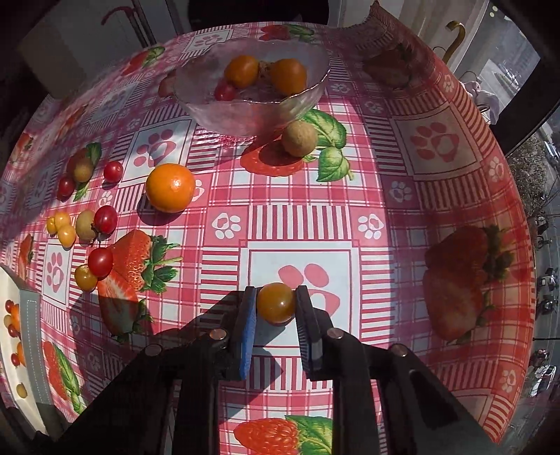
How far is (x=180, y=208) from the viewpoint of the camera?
5.29 inches

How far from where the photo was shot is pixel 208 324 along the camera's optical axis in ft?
0.417

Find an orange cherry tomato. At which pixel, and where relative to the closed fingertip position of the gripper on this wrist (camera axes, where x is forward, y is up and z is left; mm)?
[275,302], offset (-18, 3, 0)

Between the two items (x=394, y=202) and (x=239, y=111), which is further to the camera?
(x=394, y=202)

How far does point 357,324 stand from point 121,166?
229 mm

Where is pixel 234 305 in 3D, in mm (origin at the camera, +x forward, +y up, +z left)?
(130, -42, 26)

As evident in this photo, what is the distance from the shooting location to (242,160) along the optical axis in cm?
15.6

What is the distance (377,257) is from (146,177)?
0.629 feet

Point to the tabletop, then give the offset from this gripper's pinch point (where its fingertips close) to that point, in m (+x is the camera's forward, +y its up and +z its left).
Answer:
[438, 210], offset (0.002, 0.058, -0.126)

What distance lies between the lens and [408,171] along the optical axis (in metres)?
0.146

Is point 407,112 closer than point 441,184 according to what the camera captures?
No

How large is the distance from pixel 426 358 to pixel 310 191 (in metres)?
0.153

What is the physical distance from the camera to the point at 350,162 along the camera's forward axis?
0.152m

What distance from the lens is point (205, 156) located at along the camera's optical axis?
0.160 m

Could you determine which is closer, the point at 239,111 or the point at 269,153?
the point at 239,111

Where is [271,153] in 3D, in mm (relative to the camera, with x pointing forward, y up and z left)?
(157, 66, 2)

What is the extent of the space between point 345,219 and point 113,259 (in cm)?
18.1

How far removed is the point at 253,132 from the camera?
146mm

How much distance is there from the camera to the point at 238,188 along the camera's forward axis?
0.149 m
